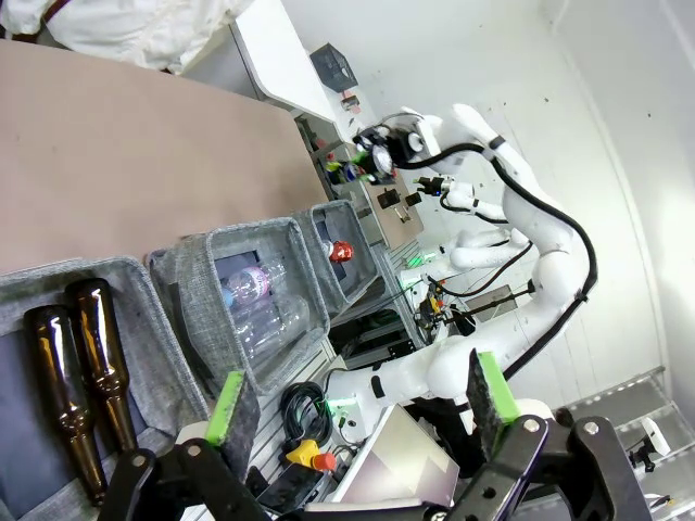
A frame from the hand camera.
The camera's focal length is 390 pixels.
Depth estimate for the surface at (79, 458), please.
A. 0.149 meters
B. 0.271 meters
B.

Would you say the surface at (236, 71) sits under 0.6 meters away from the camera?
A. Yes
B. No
B.

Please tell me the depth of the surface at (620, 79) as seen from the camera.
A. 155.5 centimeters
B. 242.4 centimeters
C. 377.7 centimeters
B.

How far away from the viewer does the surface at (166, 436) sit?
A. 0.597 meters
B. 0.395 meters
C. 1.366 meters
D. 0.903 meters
B.

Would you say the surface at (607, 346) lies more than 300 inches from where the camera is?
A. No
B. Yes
A.

